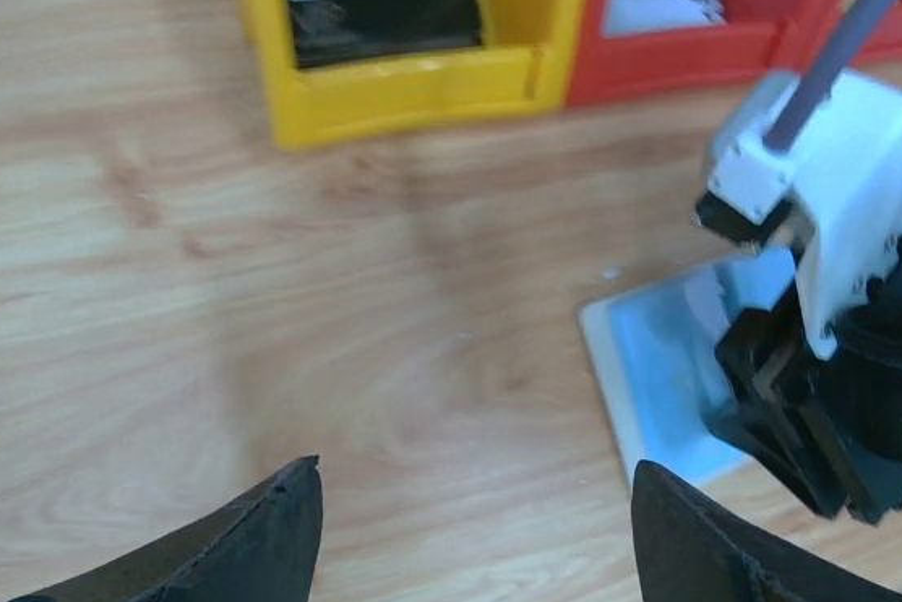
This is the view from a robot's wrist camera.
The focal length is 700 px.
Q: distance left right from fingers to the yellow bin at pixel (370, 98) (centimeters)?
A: left by 4.1
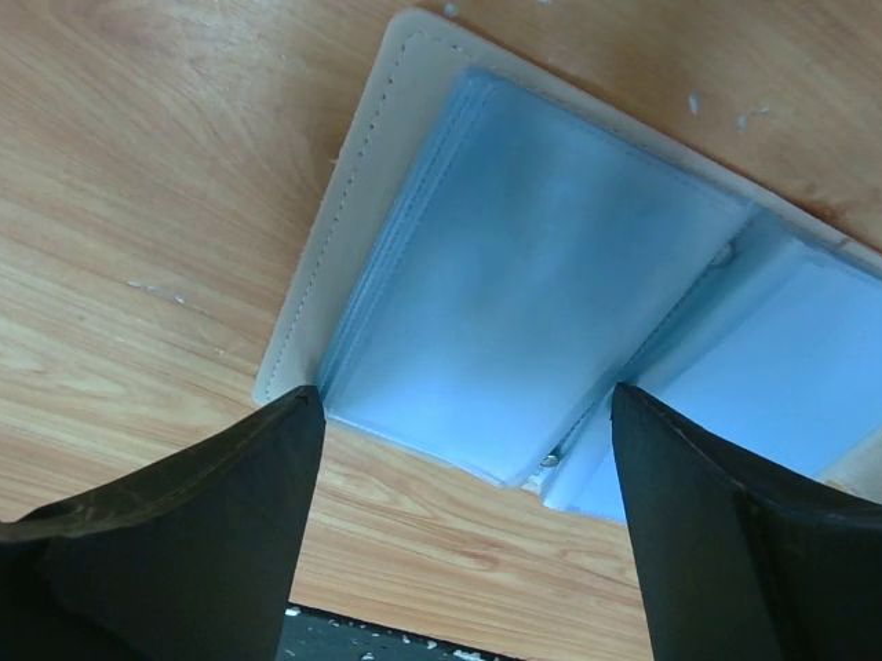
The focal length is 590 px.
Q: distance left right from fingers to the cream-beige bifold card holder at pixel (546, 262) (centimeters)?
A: right by 2.3
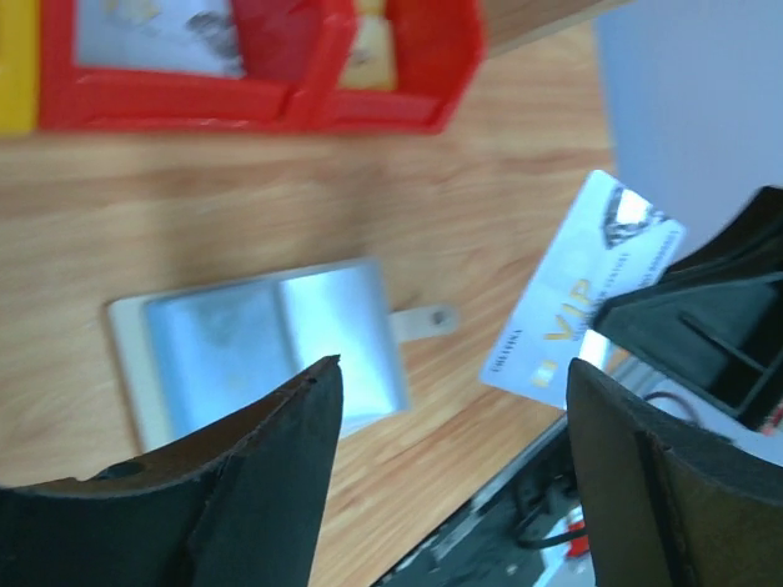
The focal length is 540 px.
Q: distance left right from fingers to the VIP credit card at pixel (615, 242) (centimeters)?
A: right by 5.8
